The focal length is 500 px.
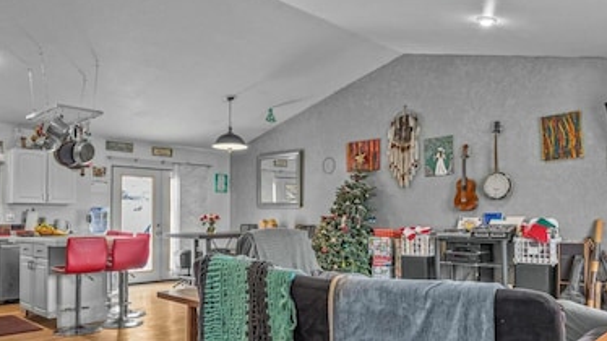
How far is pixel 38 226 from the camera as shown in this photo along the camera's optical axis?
648 cm

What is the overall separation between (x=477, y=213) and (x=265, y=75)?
10.3 ft

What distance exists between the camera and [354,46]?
6.24 meters

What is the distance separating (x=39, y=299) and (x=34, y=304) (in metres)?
0.15

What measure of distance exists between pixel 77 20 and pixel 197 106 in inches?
98.7

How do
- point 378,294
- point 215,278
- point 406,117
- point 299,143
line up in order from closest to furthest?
point 378,294, point 215,278, point 406,117, point 299,143

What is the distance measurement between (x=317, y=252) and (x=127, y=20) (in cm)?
365

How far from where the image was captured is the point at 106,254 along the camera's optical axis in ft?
16.0

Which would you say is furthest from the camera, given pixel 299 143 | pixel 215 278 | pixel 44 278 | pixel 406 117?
pixel 299 143

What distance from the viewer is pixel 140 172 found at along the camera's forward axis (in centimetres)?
833

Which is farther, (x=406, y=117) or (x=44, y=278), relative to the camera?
(x=406, y=117)

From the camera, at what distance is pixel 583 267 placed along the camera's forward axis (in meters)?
4.99

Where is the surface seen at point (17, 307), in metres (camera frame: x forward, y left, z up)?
(6.02, 3.48, -1.67)

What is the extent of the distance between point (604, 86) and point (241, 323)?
14.7 feet

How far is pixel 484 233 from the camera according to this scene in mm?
5350

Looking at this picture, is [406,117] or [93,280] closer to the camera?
[93,280]

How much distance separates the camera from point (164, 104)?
6.84m

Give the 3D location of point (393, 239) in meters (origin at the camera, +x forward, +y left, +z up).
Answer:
(6.38, -1.16, -0.89)

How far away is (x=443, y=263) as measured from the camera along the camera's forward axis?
5.85 metres

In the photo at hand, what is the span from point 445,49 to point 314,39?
4.91 ft

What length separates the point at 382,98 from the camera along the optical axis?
701 cm

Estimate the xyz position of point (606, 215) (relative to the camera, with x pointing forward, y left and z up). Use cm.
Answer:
(499, -305, -45)
